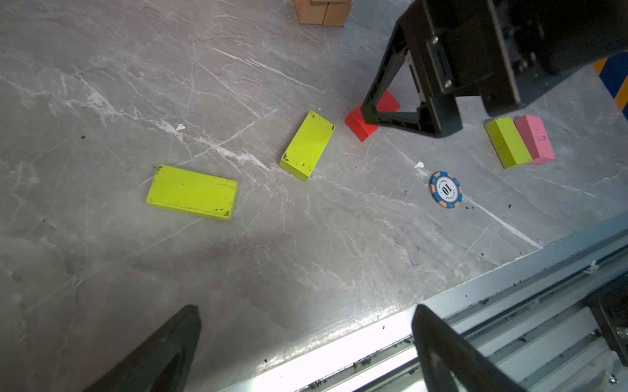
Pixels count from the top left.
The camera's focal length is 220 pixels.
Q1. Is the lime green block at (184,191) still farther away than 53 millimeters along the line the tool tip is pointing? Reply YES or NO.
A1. YES.

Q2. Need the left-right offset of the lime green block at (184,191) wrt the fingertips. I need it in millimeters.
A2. 92 millimeters left.

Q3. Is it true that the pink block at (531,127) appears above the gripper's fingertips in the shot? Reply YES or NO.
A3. YES.

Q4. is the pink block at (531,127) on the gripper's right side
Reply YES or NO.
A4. YES.

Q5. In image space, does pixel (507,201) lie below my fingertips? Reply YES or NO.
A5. NO.

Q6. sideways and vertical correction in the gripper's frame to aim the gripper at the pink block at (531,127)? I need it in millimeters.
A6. 303 millimeters right and 29 millimeters up.

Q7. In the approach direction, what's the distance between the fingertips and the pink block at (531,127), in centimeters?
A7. 23.2 centimeters.

